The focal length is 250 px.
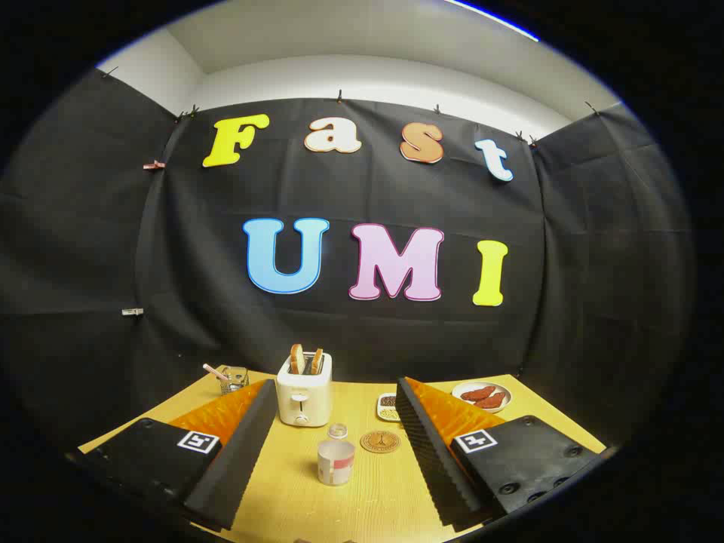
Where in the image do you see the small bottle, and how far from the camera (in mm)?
(338, 431), 273 mm

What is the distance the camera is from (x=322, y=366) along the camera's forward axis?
56.0 centimetres

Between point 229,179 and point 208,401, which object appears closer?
point 208,401

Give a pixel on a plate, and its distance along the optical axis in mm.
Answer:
(481,395), 600 mm

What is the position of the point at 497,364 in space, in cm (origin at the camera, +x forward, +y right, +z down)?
(92.1, 62.1, 46.8)

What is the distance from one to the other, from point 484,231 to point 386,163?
1.685 feet

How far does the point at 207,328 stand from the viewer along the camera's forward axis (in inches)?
30.12

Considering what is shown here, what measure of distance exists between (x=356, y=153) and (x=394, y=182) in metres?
0.207

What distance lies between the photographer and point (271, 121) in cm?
85.7

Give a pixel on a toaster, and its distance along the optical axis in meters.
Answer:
(304, 392), 0.443 meters

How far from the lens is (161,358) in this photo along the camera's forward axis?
0.715 m

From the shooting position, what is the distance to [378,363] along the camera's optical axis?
2.780 feet

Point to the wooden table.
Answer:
(305, 505)

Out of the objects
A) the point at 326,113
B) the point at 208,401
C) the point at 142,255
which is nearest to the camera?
the point at 208,401

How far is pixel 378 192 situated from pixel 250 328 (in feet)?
2.435

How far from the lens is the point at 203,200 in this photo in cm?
79.7

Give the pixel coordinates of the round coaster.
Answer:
(380,441)

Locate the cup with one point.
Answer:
(335, 462)

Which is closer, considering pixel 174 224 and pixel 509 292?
pixel 174 224

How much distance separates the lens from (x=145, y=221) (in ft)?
2.436

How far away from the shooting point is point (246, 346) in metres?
0.784

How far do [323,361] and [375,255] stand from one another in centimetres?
45.4

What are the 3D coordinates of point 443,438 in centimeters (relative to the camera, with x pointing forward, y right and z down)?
(7.3, 3.5, 7.5)
